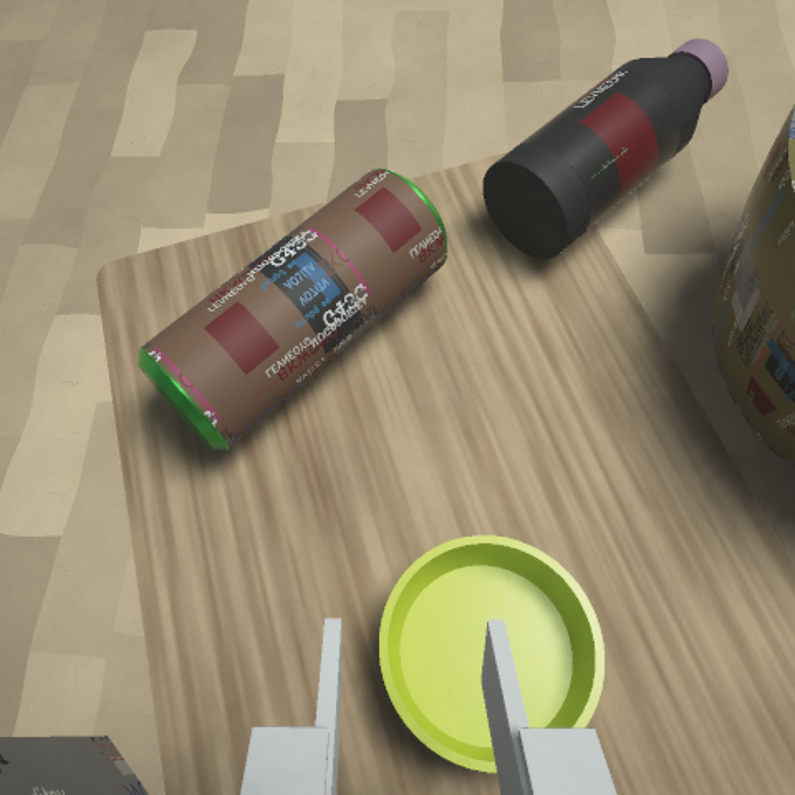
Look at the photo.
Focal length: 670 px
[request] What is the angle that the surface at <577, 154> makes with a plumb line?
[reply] 74°
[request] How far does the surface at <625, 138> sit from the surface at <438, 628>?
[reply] 21.9 cm
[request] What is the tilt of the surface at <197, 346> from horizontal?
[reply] 5°
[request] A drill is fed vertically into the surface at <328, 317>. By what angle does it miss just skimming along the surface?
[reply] 34°
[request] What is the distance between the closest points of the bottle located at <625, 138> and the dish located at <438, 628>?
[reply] 13.5 cm
